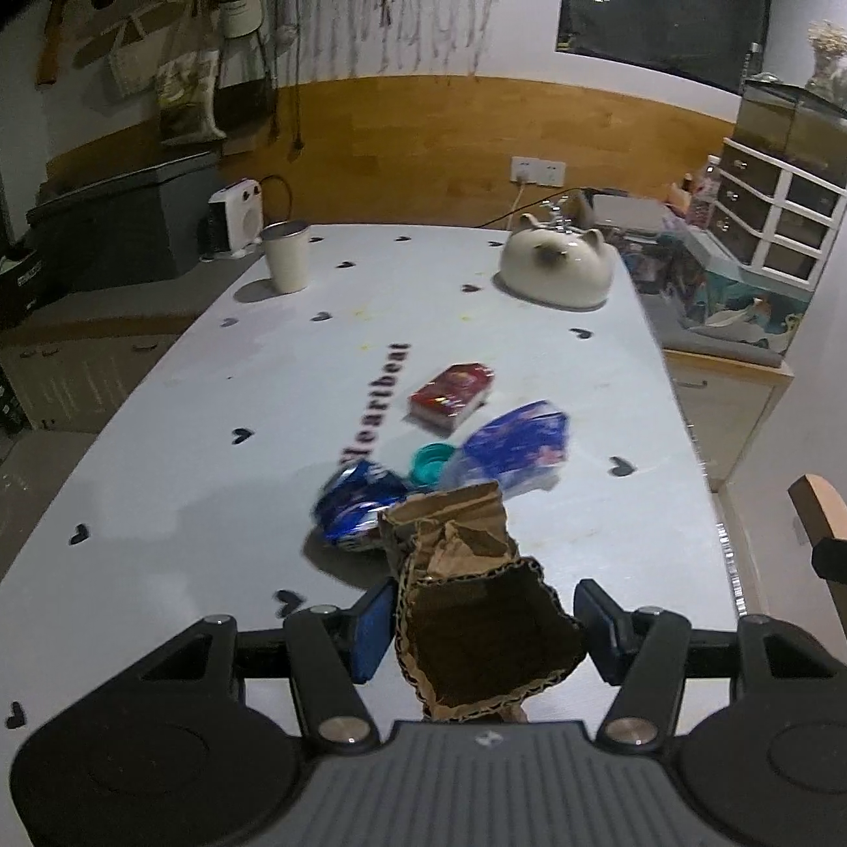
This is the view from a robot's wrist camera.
Would the red packet at (453,395) have to shift right in the image to move horizontally toward the white cup at (287,258)?
No
Which way, left or right, is the wrong direction to pan the camera to centre the cat-shaped white ceramic pot at (554,268)?
Left
To carry the red packet at (453,395) over to the white cup at (287,258), should the arm head toward the right side of the frame?
No
If the image were mirrored left to right before planning, on which side, left or right, would the cat-shaped white ceramic pot at (554,268) appear?
Left
If the ratio of the length of the red packet at (453,395) to the length of the cat-shaped white ceramic pot at (554,268) were reported as greater than 1, would that be an error?
Yes
